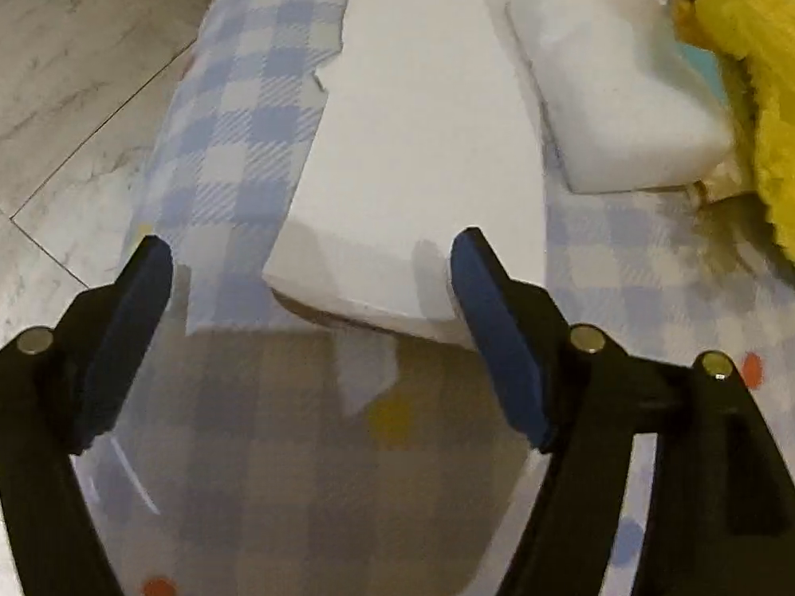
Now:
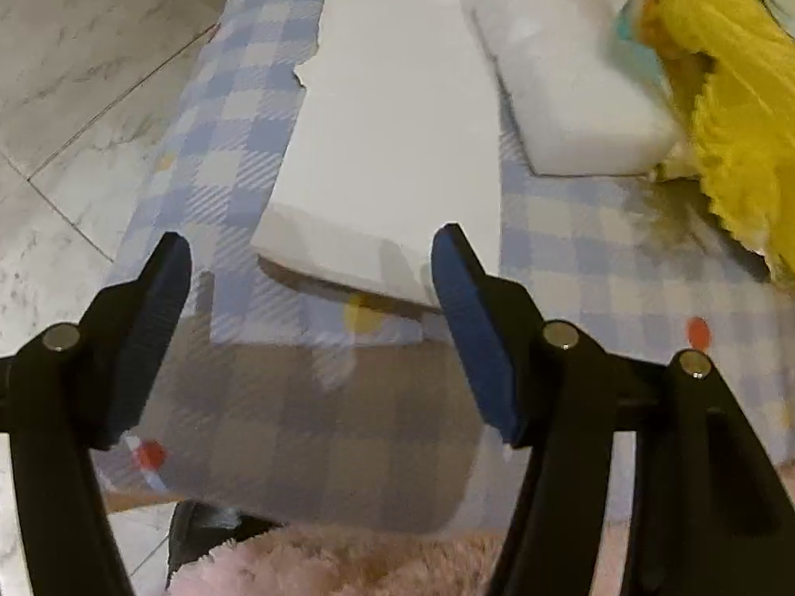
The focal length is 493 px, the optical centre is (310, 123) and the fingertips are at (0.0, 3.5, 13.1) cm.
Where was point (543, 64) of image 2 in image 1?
[582, 69]
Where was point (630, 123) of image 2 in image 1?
[679, 134]
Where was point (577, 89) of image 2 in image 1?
[621, 97]
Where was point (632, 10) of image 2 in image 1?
[672, 10]
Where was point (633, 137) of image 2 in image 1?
[682, 149]
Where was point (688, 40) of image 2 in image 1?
[737, 43]
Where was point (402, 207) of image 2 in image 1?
[434, 227]
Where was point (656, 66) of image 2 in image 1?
[711, 73]
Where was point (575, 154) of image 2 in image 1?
[620, 167]
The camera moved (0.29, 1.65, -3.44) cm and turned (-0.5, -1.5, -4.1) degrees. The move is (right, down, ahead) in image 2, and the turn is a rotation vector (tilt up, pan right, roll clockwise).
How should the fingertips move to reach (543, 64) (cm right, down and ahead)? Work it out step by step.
Match in image 1: (582, 69)
Lens distortion: too large to triangulate
Depth by eye ≈ 18.4 cm
Right of the camera ≈ 9.5 cm
Down from the camera ≈ -2.4 cm
From the fingertips = (right, down, depth) - fingertips = (9.5, -2.4, 18.4) - (0.0, 3.5, 13.1) = (9.5, -5.9, 5.3) cm
Between the fingers? no
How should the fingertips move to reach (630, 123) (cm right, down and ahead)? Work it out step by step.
Match in image 1: (679, 134)
Lens distortion: too large to triangulate
Depth by eye ≈ 16.5 cm
Right of the camera ≈ 12.7 cm
Down from the camera ≈ 0.0 cm
From the fingertips = (right, down, depth) - fingertips = (12.7, 0.0, 16.5) - (0.0, 3.5, 13.1) = (12.7, -3.5, 3.4) cm
Between the fingers? no
